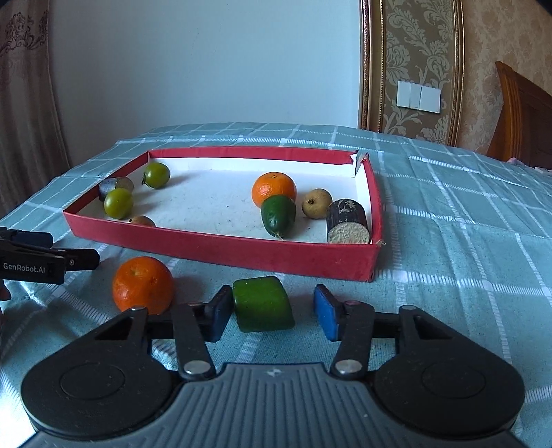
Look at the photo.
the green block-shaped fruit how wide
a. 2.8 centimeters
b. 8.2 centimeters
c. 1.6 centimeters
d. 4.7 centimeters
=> a. 2.8 centimeters
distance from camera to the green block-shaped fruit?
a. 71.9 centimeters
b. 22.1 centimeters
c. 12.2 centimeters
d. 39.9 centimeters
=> c. 12.2 centimeters
